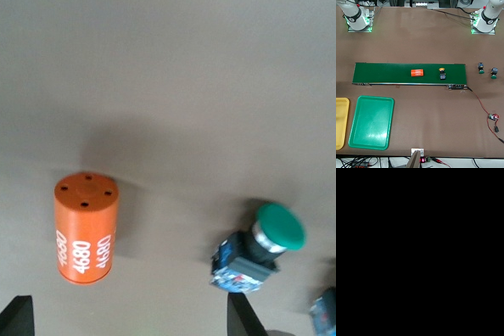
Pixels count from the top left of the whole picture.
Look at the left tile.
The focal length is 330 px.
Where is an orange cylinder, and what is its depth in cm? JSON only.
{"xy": [85, 228], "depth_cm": 23.0}
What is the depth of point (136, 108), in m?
0.214
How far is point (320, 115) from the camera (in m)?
0.202
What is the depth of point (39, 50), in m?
0.200
